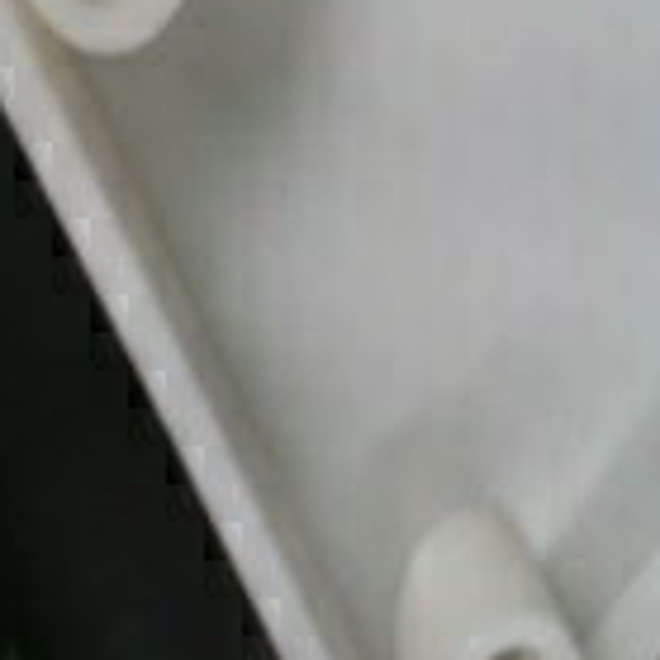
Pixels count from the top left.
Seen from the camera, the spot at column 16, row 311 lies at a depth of 143 millimetres.
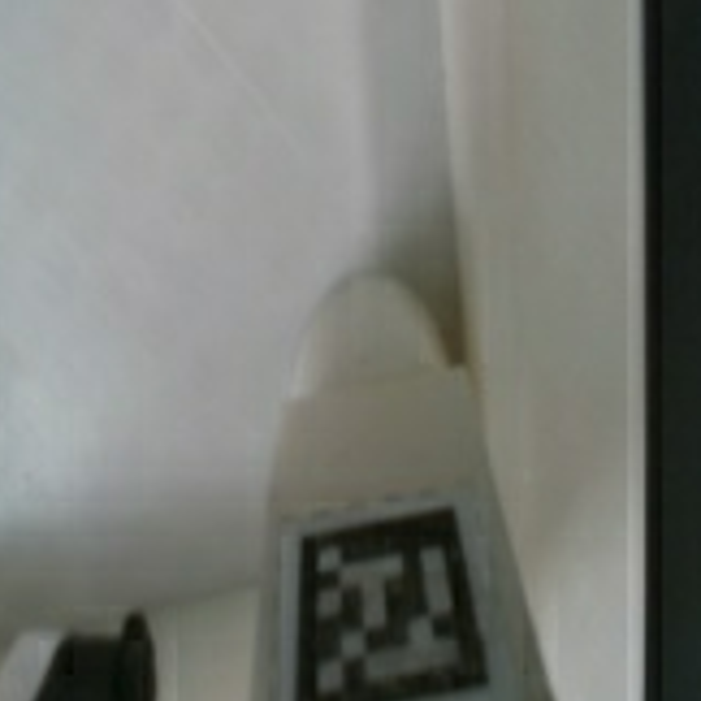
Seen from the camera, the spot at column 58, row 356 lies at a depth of 139 millimetres.
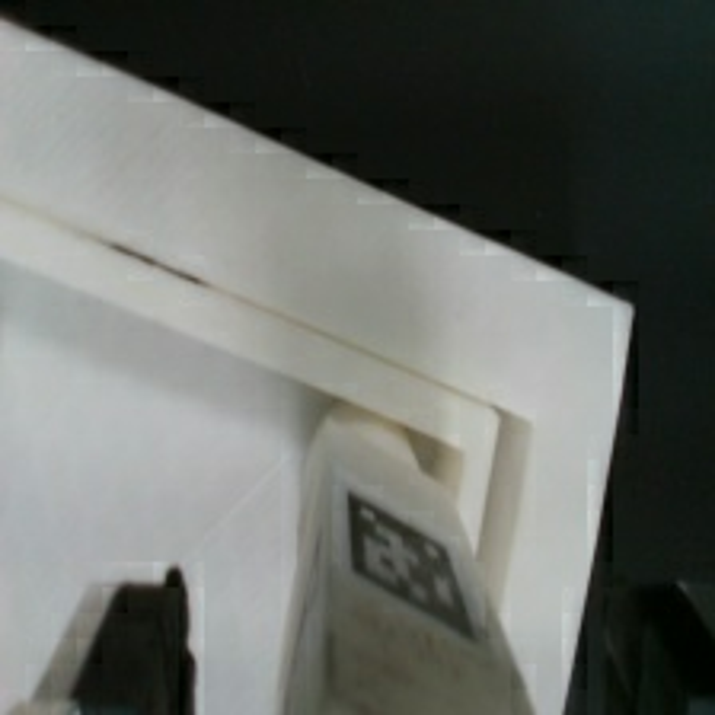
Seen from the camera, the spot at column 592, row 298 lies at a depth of 115 millimetres.
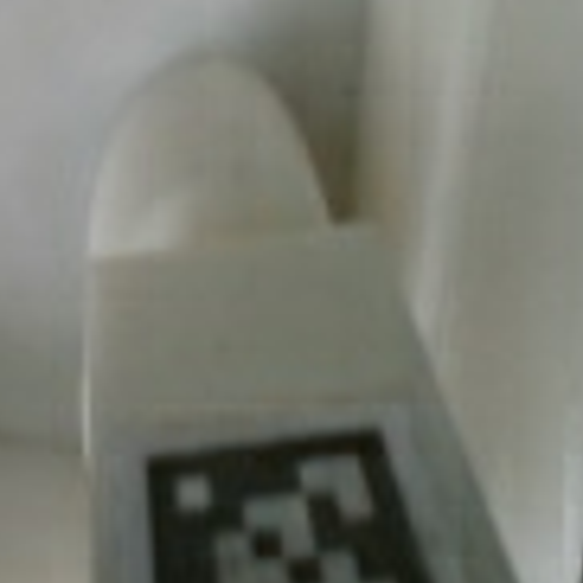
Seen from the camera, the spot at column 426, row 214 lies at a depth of 117 millimetres.
